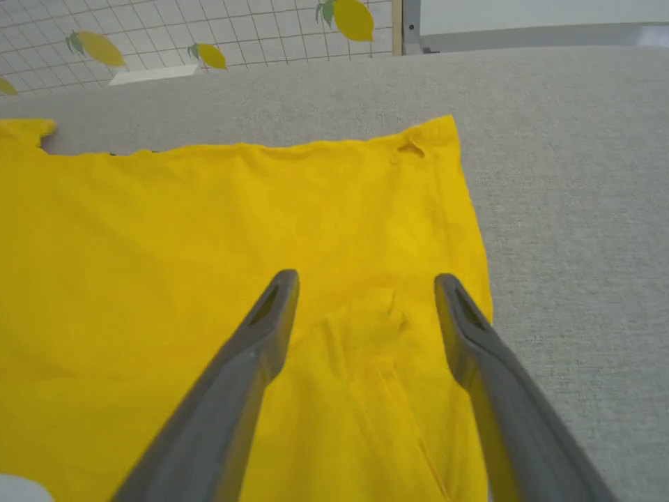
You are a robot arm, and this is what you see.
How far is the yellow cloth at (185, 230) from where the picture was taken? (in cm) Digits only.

20

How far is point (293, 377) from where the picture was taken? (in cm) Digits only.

13

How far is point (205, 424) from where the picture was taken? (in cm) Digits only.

6

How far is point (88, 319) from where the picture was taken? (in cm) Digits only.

18

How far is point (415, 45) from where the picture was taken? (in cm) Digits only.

82

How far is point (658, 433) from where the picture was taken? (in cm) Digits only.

12

